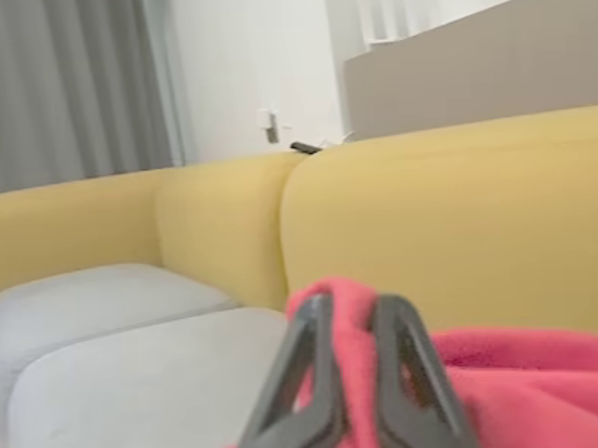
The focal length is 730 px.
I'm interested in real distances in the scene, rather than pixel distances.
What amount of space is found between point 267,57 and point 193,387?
4.773 feet

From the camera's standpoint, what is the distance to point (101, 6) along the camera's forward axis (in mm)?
3474

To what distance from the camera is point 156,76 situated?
3582 mm

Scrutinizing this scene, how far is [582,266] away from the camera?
30.14 inches

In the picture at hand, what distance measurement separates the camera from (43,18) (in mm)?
3376

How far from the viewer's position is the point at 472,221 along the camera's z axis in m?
0.940

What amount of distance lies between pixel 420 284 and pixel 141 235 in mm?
1788

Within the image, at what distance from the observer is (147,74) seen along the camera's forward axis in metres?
3.561

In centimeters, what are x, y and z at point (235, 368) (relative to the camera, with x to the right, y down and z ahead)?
(-9.3, 21.4, 107.2)

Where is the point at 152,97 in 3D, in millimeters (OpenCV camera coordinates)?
(-697, -606, 3576)

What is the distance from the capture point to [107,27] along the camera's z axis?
3.486m

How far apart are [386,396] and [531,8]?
124.8 centimetres

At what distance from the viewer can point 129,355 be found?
1.266 m

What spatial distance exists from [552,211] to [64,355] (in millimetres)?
963

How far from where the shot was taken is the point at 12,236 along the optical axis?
106.93 inches

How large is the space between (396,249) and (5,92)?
8.830 feet

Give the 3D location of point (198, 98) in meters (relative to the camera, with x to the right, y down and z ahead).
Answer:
(-0.399, -0.502, 2.986)
